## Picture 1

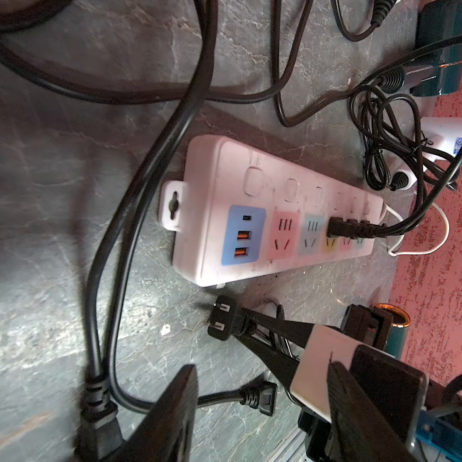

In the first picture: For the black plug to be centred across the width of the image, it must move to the right.
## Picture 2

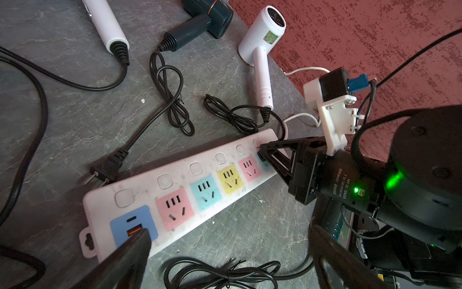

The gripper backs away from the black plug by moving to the right.
